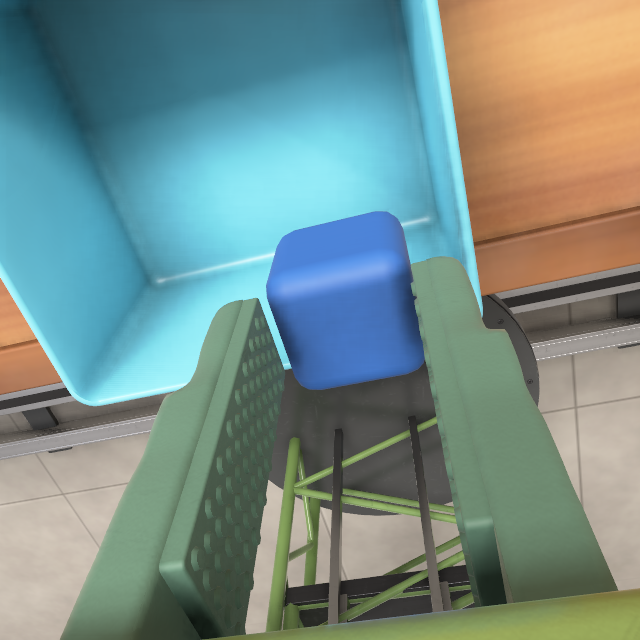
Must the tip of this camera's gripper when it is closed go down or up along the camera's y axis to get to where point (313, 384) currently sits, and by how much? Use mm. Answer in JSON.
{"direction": "down", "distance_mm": 22}

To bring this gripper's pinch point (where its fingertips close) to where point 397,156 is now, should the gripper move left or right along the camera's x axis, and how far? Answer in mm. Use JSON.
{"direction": "right", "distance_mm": 26}

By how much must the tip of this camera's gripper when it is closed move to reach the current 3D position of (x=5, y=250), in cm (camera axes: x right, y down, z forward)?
(-10.2, -1.5, 3.5)

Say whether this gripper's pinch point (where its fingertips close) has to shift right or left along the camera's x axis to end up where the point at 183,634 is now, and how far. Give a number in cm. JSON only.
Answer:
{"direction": "left", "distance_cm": 2.4}

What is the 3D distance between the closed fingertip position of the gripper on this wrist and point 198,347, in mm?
87

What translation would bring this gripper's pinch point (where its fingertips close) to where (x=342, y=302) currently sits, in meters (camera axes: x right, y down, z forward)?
(-0.001, 0.002, -0.014)

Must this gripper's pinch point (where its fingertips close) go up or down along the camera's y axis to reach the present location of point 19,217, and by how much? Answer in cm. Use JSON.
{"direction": "up", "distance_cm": 2.7}

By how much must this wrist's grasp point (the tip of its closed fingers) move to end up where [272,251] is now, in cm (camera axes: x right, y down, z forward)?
(-2.7, -2.5, 12.0)

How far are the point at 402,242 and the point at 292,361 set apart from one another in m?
0.039

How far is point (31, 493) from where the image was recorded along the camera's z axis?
1.439 metres

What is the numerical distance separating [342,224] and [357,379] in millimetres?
39

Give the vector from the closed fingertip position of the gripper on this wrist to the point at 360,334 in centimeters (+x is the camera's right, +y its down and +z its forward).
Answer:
(0.3, 1.0, -1.0)

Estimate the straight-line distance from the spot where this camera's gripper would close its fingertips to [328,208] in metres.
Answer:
0.116

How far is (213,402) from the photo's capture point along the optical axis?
0.332 ft

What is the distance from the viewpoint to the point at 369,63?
22.4 centimetres

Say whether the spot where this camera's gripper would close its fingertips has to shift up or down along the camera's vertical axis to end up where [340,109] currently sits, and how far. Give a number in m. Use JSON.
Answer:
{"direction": "up", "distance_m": 0.077}

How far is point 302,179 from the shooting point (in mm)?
249

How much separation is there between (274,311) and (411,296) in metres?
0.031

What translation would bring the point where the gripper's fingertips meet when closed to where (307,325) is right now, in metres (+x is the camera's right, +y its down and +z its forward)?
(-0.009, 0.007, -0.010)

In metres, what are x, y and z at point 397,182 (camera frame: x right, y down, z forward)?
(0.032, -0.058, 0.247)
